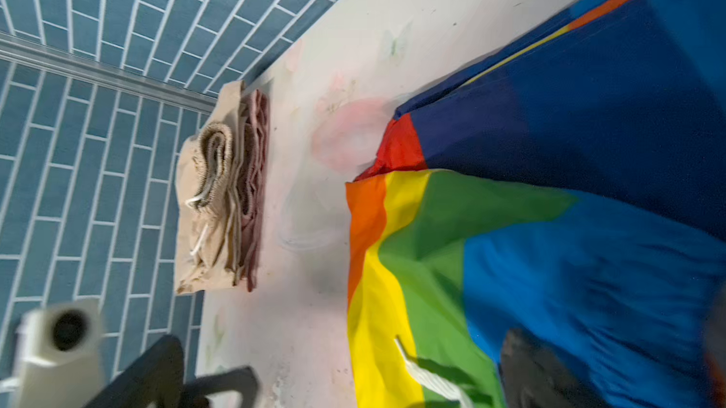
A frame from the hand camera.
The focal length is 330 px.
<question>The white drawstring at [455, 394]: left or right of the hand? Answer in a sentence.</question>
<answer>The white drawstring at [455, 394] lies to the gripper's right.</answer>
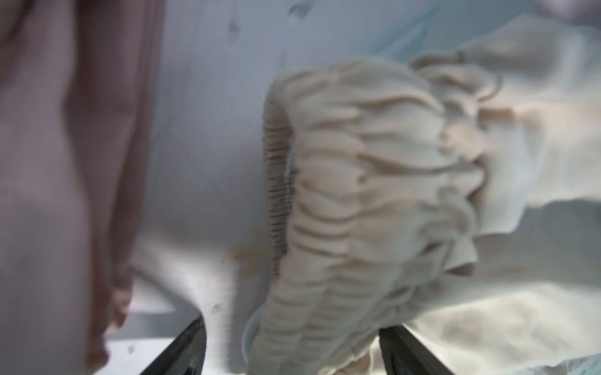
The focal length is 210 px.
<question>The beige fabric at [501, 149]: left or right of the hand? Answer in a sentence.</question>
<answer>The beige fabric at [501, 149] lies to the gripper's right.</answer>
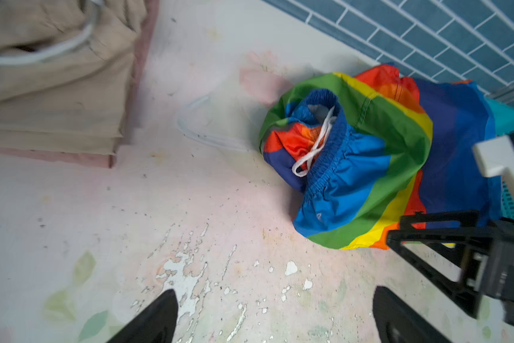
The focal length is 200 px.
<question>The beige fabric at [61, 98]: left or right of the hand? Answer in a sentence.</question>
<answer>The beige fabric at [61, 98] lies to the gripper's left.</answer>
